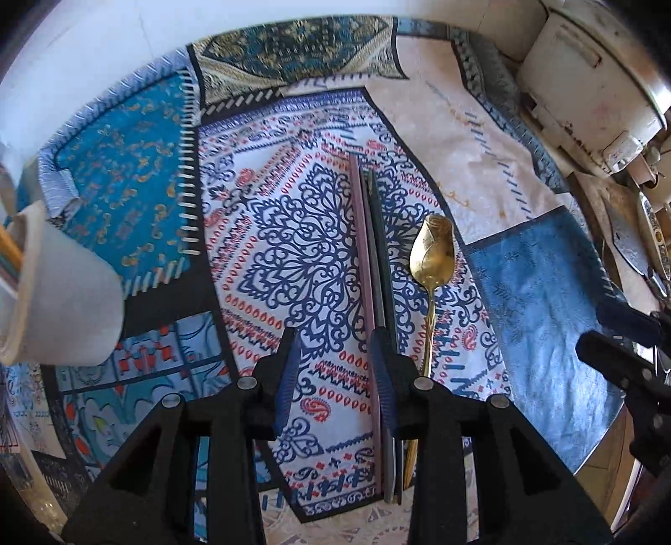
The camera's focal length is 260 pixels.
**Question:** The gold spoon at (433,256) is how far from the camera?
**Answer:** around 15.5 centimeters

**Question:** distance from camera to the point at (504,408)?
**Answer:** around 5.9 centimeters

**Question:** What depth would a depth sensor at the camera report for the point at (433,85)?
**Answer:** around 24.6 centimeters

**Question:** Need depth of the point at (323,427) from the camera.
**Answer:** around 12.9 centimeters

